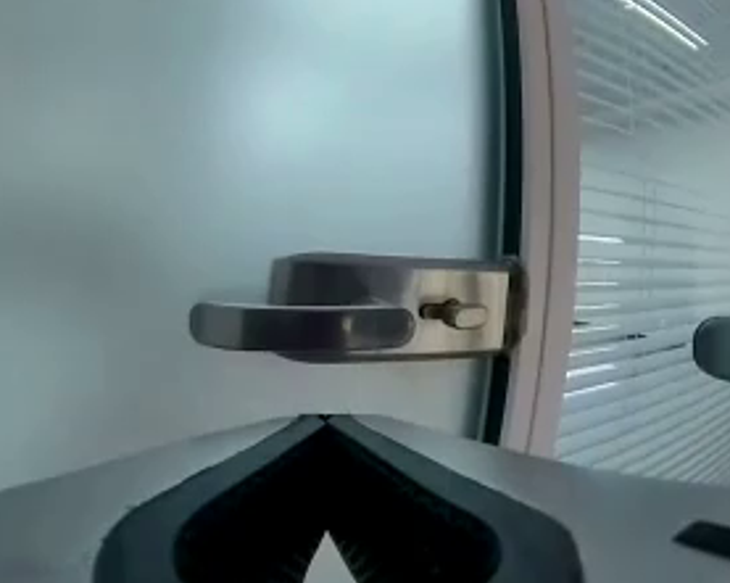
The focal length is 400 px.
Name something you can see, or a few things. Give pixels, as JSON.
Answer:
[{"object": "handle", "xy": [349, 315]}]

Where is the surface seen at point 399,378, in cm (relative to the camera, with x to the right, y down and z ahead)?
(2.6, 6.6, 30.7)

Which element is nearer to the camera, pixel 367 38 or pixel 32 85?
pixel 32 85

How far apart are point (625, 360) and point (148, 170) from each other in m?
0.489

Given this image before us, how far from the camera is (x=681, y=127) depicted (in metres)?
0.419

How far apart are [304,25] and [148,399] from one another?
0.276m

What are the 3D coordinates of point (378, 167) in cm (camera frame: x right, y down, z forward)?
(1.1, -8.8, 27.4)

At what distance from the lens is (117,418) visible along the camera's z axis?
230 mm

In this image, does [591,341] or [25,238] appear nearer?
[25,238]

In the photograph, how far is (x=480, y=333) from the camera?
11.74 inches

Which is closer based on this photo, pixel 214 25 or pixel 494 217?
pixel 214 25

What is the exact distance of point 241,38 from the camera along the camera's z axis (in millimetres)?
220

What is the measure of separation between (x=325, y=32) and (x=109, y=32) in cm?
14.8

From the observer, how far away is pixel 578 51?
322 millimetres

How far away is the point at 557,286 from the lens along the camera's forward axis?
1.031ft

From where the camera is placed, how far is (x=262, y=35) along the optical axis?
8.86 inches

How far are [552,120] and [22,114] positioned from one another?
15.02 inches

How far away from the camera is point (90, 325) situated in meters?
0.215
